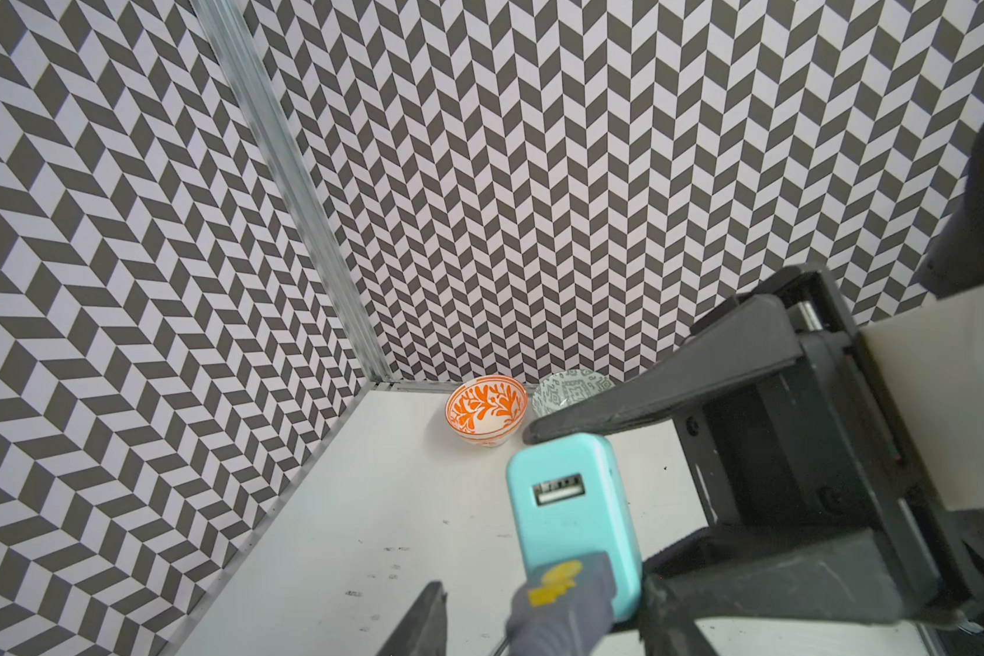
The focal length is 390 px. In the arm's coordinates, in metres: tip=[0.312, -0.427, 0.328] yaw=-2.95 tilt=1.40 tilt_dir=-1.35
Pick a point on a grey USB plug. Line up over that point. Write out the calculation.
Grey USB plug: at (560, 610)
Spot straight below the gripper: (526, 591)
Offset right in the picture ≈ 0.010 m
Offset up in the picture ≈ -0.012 m
Picture right, in the arm's axes = (cos(yaw), sin(yaw)) = (cos(-2.95), sin(-2.95)) = (-0.982, -0.190)
Picture up, in the arm's axes = (-sin(yaw), cos(yaw)) = (0.190, -0.982)
Move = offset right * picture right + offset up * picture up = 0.010 * (-0.982, -0.190) + (-0.012) * (0.190, -0.982) = (-0.012, 0.010) m
New position = tip + move = (0.312, -0.427) + (-0.012, 0.010) = (0.300, -0.417) m
Length of the move = sqrt((-0.012)^2 + 0.010^2) = 0.016 m
Lined up before the move (within 0.02 m)? 0.016 < 0.02, so yes
